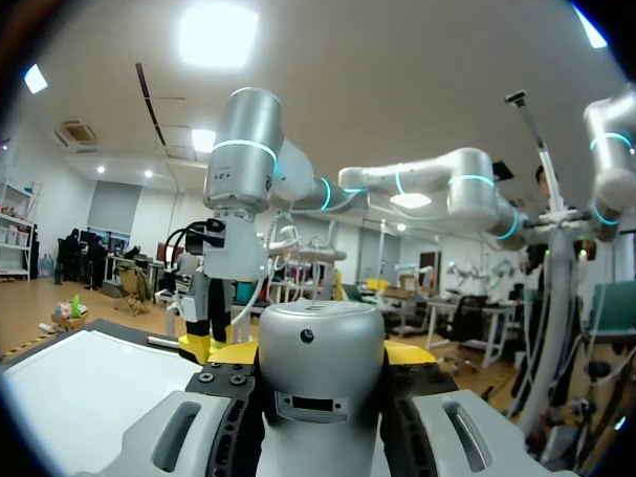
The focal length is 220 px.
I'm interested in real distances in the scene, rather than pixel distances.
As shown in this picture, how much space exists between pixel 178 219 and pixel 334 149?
138.62 inches

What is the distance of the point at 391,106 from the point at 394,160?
3.554 feet

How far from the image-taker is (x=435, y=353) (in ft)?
8.112

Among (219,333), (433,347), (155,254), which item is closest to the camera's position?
(219,333)

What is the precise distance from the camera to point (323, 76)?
1591mm

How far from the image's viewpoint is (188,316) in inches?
9.20

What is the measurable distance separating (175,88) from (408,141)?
2731 millimetres

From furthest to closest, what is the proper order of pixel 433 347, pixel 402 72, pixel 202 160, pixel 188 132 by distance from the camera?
pixel 202 160, pixel 433 347, pixel 188 132, pixel 402 72

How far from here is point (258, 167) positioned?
27.0 cm

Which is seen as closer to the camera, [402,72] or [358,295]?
[402,72]

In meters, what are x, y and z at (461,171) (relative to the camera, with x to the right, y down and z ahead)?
(0.333, -0.161, 0.424)

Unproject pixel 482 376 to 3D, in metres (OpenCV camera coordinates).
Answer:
(1.673, 1.399, 1.460)

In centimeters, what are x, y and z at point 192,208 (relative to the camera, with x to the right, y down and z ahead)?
(-264.8, -66.1, 412.0)

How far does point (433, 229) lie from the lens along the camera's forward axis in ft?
15.097

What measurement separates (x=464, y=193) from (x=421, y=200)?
3874mm

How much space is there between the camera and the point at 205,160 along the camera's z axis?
330.2cm

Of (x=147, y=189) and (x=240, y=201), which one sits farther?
(x=147, y=189)

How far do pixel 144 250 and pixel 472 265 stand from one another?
627.2 centimetres

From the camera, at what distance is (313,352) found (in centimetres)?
6.5

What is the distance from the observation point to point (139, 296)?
2442 mm

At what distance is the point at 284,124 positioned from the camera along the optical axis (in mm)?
2372

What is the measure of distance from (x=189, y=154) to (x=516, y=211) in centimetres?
401.2

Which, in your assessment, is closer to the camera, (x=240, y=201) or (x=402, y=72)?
(x=240, y=201)
